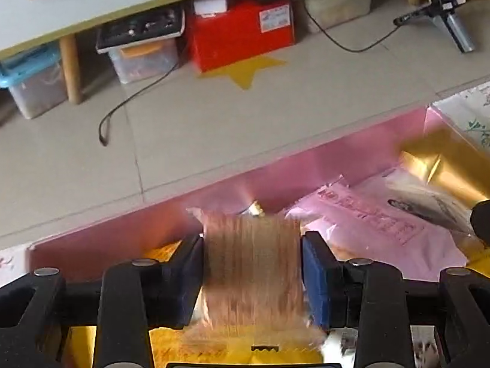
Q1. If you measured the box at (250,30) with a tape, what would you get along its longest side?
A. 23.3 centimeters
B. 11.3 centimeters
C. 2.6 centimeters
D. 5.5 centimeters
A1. A. 23.3 centimeters

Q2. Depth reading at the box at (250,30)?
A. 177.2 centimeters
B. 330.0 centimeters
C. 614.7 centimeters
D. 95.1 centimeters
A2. D. 95.1 centimeters

